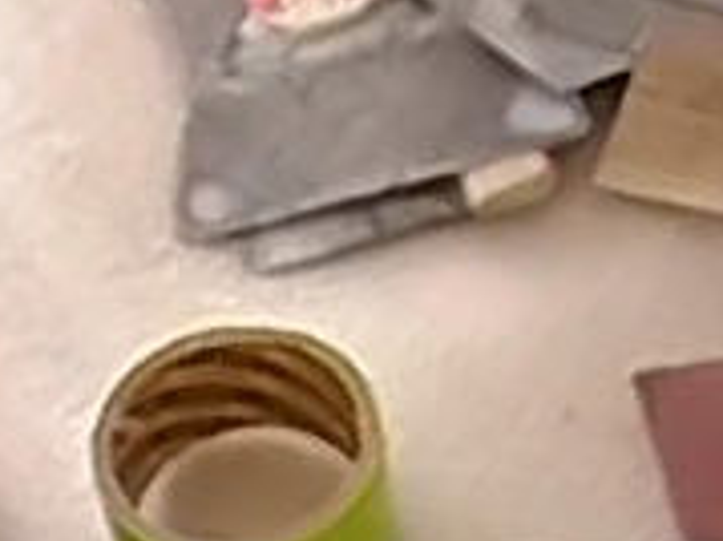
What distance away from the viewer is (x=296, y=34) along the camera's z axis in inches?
36.12

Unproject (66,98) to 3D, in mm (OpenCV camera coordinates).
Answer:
(-106, -61, 923)

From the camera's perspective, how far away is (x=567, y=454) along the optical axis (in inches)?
32.04

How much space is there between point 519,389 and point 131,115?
185 mm

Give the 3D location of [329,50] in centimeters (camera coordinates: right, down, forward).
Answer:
(-1.1, -7.8, 91.2)

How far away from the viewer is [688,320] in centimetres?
84.4

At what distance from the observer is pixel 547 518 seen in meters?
0.80

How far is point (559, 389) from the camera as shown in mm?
829

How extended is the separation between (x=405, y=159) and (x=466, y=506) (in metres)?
0.14

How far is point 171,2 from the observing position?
3.108 feet

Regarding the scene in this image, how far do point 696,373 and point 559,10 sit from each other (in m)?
0.16

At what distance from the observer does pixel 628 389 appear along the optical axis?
831 millimetres

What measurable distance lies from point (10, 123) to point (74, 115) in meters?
0.02

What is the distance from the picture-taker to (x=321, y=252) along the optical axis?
874 mm

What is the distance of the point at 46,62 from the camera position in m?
0.93

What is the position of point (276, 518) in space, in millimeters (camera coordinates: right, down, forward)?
(-26, 77, 790)
